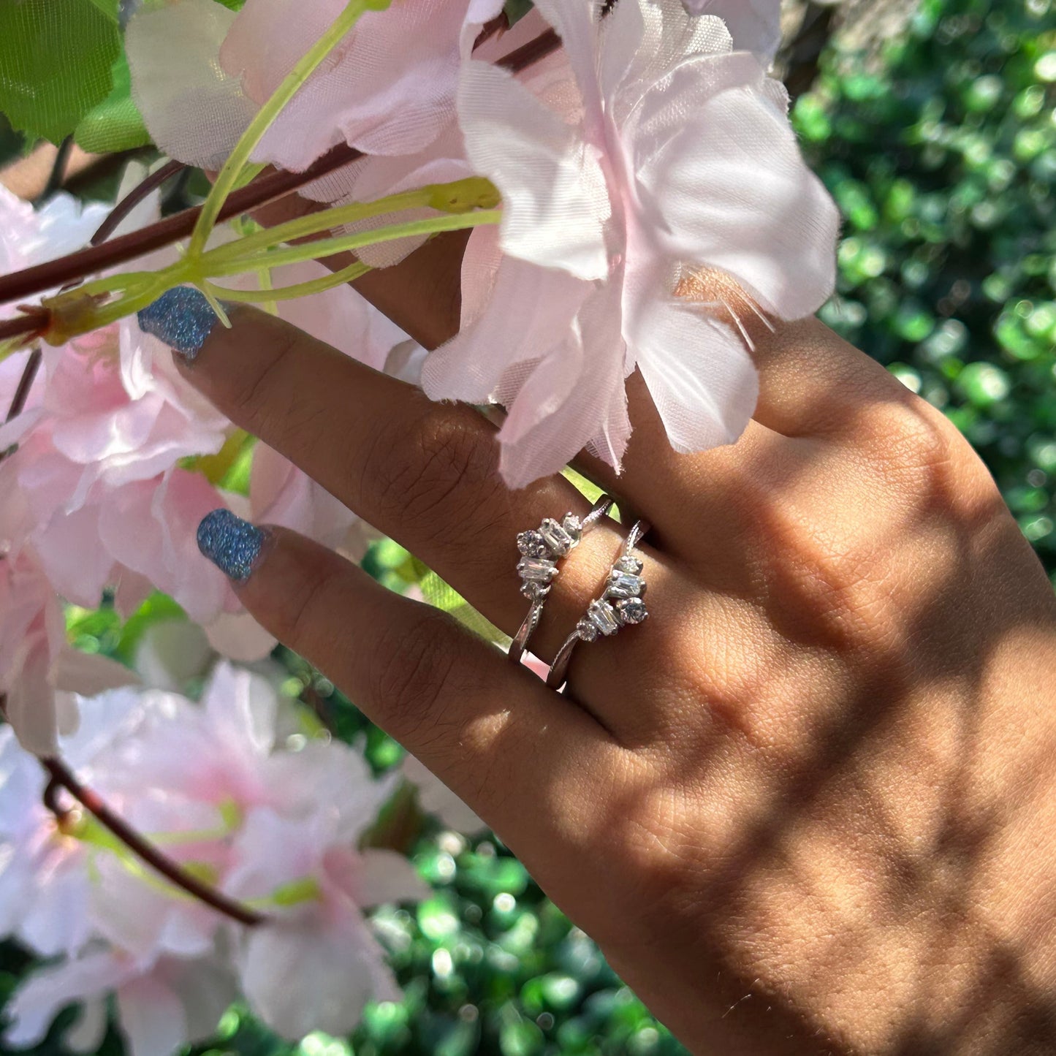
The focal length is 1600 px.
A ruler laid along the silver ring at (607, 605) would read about 0.9 in.
